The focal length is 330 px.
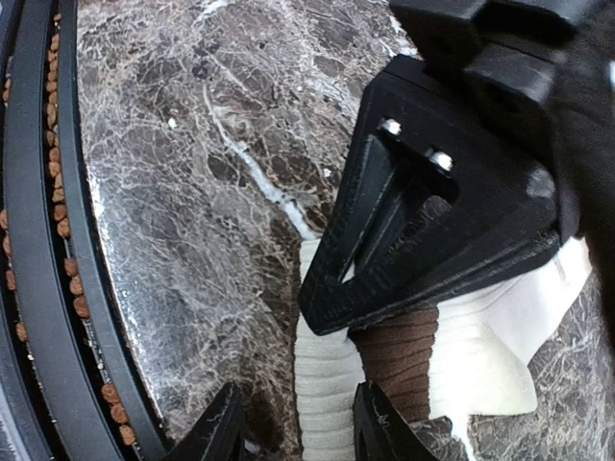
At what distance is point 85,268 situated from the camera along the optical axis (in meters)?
0.10

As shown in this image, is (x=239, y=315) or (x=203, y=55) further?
(x=203, y=55)

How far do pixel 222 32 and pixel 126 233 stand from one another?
0.12 metres

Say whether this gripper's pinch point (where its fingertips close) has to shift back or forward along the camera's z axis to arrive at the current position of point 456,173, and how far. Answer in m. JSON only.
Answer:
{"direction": "back", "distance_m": 0.028}

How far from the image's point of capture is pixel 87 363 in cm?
9.7

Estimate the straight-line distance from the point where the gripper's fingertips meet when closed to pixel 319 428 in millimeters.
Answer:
21

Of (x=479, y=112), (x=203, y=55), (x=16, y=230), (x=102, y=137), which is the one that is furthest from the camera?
(x=203, y=55)

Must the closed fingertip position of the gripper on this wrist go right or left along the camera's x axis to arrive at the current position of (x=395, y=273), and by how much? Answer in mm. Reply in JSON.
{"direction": "right", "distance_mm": 24}

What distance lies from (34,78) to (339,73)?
164mm

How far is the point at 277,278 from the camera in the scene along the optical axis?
0.402 ft

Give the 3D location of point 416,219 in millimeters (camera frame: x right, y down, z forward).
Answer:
(43, -4, 116)

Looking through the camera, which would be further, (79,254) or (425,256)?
(79,254)

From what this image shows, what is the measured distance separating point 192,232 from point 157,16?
132mm

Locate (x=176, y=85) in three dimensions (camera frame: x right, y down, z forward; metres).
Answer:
(-0.057, -0.068, 0.137)

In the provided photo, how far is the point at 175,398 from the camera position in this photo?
0.329 ft

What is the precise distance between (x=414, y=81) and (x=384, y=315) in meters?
0.07

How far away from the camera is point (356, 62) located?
0.17 meters

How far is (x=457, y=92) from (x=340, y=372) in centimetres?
9.3

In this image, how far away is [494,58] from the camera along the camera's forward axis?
0.151ft

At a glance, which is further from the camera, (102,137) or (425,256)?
(102,137)

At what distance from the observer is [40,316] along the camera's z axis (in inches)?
3.72

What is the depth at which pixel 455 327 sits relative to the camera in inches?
5.11

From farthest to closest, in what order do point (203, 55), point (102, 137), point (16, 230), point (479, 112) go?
point (203, 55)
point (102, 137)
point (16, 230)
point (479, 112)

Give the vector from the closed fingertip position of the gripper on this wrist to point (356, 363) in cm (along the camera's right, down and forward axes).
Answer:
(2.0, -0.5, 1.5)

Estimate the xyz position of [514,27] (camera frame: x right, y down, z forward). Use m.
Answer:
(0.039, -0.037, 0.043)

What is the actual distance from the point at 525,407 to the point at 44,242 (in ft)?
0.77

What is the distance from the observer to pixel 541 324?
14.7cm
